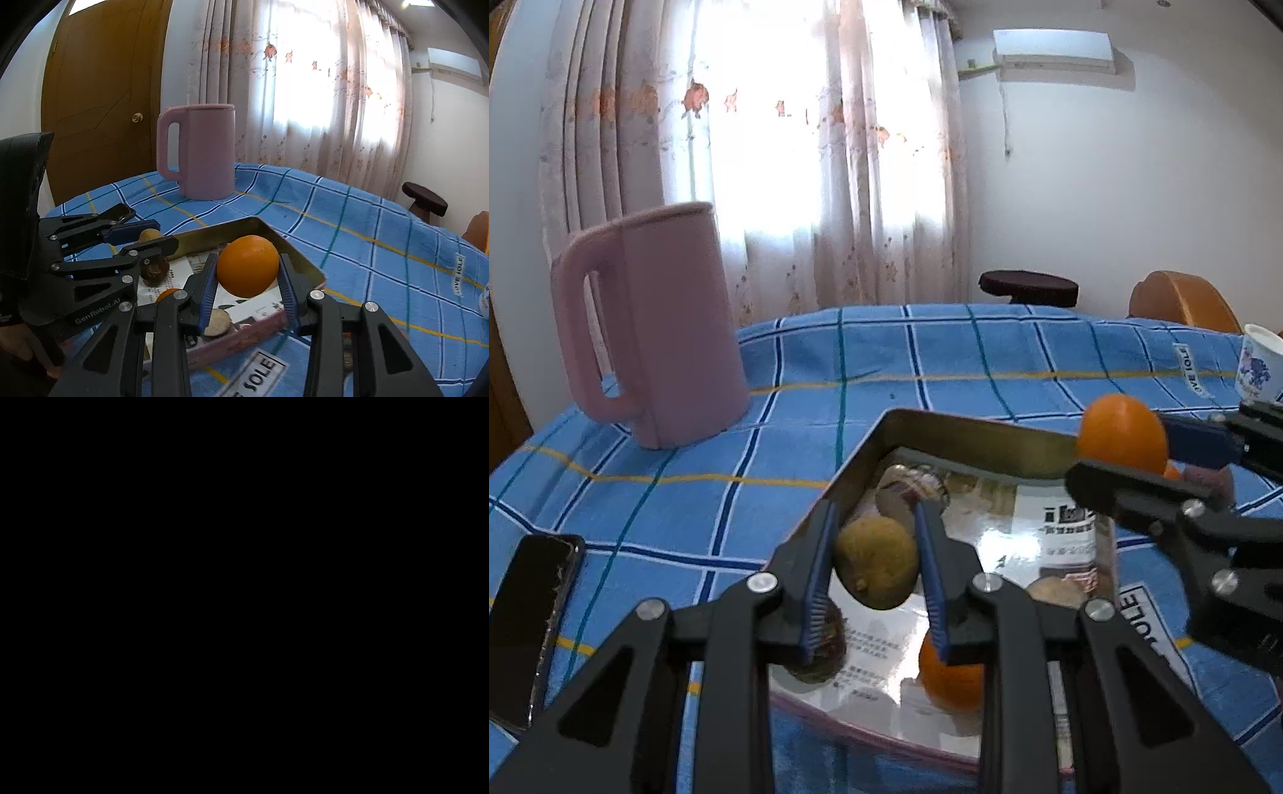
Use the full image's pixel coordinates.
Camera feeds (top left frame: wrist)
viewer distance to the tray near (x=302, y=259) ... 20.3cm
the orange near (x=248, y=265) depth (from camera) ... 9.8cm
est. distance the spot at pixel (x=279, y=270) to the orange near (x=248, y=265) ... 1.9cm
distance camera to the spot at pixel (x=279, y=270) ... 10.3cm
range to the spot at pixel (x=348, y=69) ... 90.5cm
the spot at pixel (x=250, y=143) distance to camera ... 103.1cm
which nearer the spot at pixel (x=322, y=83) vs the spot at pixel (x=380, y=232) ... The spot at pixel (x=380, y=232)
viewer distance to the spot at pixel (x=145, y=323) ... 6.2cm
